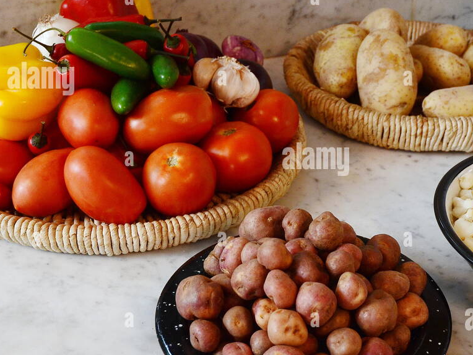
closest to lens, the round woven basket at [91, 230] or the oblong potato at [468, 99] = the round woven basket
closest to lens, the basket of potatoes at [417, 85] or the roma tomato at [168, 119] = the roma tomato
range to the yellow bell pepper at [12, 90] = 45.7 in
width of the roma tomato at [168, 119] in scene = 2.1 in
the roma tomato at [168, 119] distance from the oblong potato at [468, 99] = 13.6 in
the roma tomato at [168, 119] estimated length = 3.6 in
